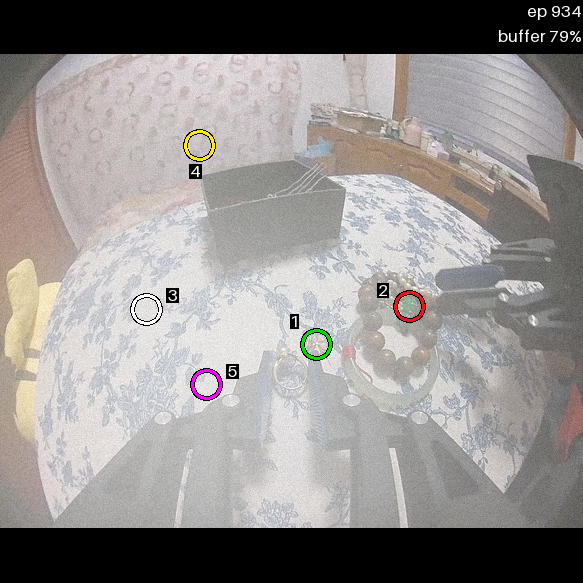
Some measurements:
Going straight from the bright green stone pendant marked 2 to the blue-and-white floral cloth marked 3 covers 213 millimeters.
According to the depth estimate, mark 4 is 1452 millimeters from the camera.
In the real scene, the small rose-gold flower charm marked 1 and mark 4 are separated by 2056 millimeters, point to point.
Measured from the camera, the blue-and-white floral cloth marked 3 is 166 millimeters away.
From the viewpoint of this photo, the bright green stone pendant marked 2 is 148 millimeters away.
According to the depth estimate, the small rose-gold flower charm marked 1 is 141 millimeters from the camera.
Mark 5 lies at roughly 127 millimeters from the camera.
